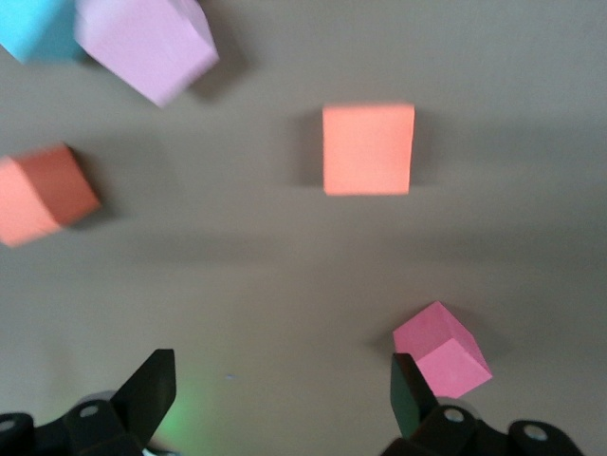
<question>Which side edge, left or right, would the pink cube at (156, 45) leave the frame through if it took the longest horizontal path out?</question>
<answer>right</answer>
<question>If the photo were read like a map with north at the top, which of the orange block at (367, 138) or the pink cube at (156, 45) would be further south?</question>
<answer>the orange block</answer>
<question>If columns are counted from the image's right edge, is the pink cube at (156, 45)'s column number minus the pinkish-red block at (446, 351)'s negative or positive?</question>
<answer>positive</answer>
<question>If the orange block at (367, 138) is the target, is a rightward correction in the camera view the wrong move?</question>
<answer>no</answer>
